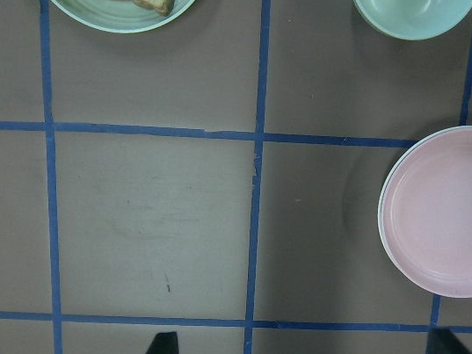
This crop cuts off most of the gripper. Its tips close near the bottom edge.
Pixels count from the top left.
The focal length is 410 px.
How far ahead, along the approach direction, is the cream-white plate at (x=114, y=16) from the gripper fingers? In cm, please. 31.0 centimetres.
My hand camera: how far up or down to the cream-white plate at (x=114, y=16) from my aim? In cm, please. 22.0 centimetres up.
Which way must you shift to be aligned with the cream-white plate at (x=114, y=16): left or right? Left.
